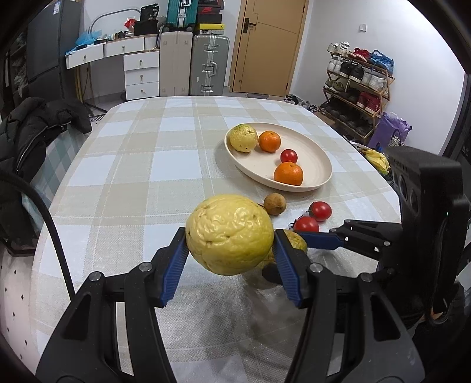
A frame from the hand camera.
distance camera the plate at (259, 164)
Give it in millimeters. A rough figure will do. Reply in plain English. It's 341 mm away.
Can you tell whether the pale yellow-green fruit at (229, 232) is broader than 30 mm? Yep.
The shoe rack at (358, 87) or the pale yellow-green fruit at (229, 232), farther from camera? Reply in plain English. The shoe rack is more distant.
The shoe rack at (358, 87) is how far from the pale yellow-green fruit at (229, 232)? Give it in millimeters. A rough figure will do. Reply in plain English. Roughly 2183 mm.
